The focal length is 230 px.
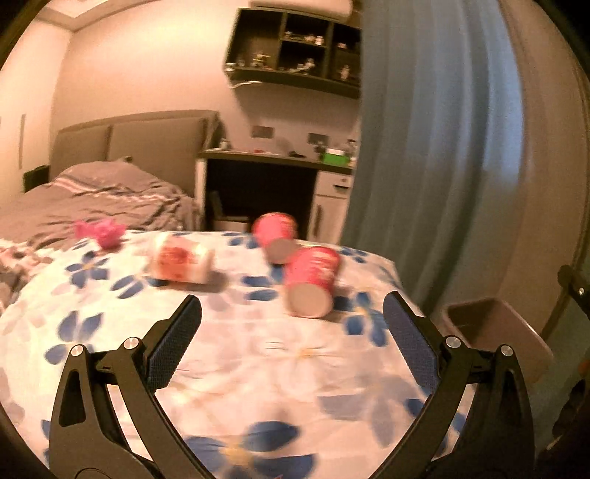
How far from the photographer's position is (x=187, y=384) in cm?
13.8

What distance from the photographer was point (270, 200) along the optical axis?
1553mm

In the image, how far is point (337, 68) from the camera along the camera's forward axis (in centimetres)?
132.2

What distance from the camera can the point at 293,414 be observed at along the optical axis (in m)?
0.136

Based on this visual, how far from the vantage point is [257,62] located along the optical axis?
1.289 metres

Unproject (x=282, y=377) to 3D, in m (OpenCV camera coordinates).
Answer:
(-0.009, 0.123, 0.167)

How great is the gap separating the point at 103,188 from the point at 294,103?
1522 millimetres

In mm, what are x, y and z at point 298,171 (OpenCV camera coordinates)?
(35, -410, 1402)

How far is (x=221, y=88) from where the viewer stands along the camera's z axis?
4.650 ft

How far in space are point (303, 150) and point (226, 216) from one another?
0.804 metres

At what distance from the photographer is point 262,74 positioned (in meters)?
1.261

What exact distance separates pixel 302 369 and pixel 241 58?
1833mm

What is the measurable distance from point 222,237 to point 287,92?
1.572m

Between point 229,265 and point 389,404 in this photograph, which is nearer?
point 389,404

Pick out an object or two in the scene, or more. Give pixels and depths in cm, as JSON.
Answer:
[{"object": "crumpled pink scrap", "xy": [100, 230], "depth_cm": 29.4}, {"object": "flowered cloth", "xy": [258, 369], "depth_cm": 17.1}]

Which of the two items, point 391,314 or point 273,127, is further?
point 273,127

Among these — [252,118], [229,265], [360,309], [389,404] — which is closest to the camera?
[389,404]

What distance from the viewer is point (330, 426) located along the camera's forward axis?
5.05 inches
